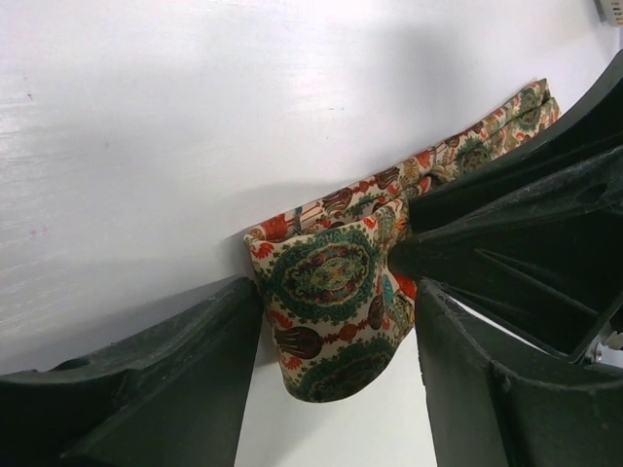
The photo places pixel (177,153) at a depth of 13.3 centimetres.
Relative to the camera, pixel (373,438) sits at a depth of 21.1 centimetres.
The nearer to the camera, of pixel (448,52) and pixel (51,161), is pixel (51,161).
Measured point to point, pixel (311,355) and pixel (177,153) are 7.5 centimetres apart.
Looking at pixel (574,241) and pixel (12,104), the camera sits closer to pixel (12,104).
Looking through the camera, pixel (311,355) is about 13.4 centimetres away.
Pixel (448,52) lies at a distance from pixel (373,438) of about 21.9 centimetres.
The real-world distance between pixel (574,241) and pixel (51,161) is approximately 16.1 centimetres.
